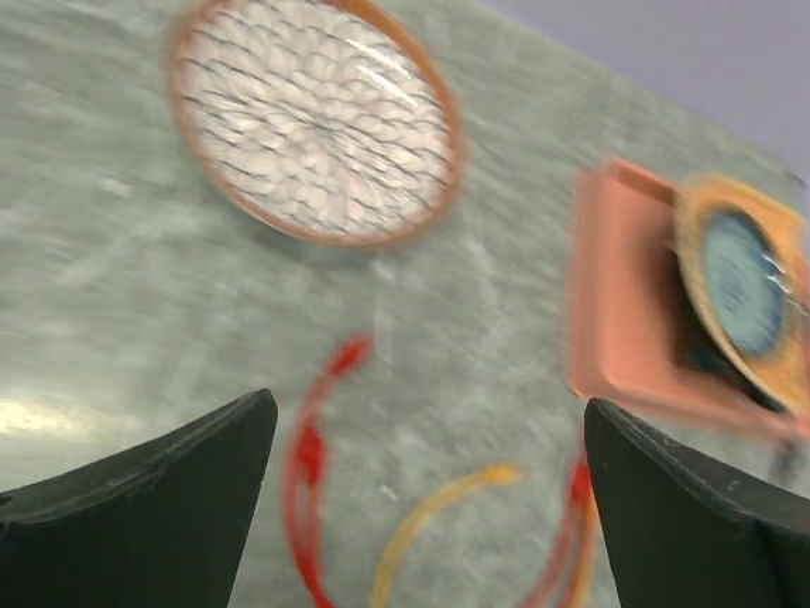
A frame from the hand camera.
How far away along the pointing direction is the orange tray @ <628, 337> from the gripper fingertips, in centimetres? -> Looks like 24.4 centimetres.
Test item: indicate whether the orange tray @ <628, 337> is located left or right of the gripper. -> I'm going with right.
